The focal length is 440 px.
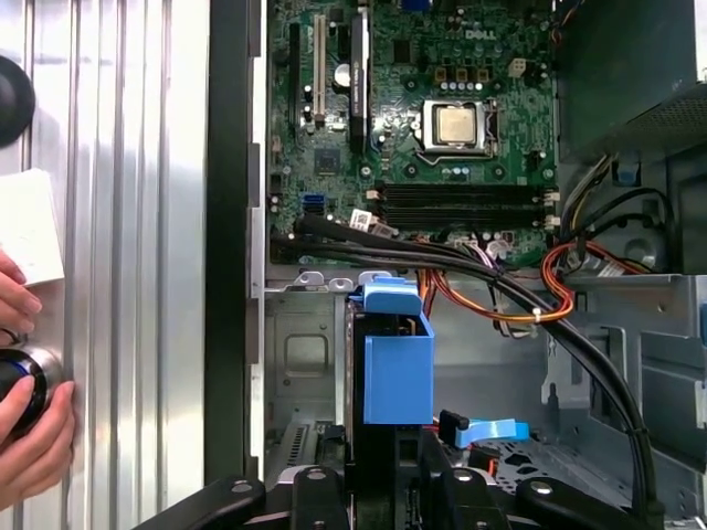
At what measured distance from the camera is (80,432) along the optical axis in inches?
14.55

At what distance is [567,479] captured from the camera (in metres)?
0.292

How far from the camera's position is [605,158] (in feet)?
1.193

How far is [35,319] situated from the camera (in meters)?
0.370

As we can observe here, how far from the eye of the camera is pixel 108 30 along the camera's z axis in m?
0.383

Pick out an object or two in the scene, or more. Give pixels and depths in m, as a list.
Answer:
- blue carrier (394, 359): 0.120 m

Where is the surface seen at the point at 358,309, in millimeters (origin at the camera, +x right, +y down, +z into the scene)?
(1, 12, 131)

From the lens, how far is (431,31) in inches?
14.75

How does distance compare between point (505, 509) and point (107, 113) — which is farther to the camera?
point (107, 113)

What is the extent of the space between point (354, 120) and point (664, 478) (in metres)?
0.291

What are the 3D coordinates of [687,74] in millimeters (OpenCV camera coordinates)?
(186, -110, 242)

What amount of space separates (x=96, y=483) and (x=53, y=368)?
10.5 centimetres

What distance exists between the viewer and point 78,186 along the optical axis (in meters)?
0.376

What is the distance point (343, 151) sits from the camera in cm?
36.7

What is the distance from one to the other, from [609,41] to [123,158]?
39.7cm

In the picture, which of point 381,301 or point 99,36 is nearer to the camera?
point 381,301

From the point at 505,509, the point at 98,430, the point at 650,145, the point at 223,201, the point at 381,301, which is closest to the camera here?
the point at 505,509

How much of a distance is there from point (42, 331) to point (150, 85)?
0.765 ft
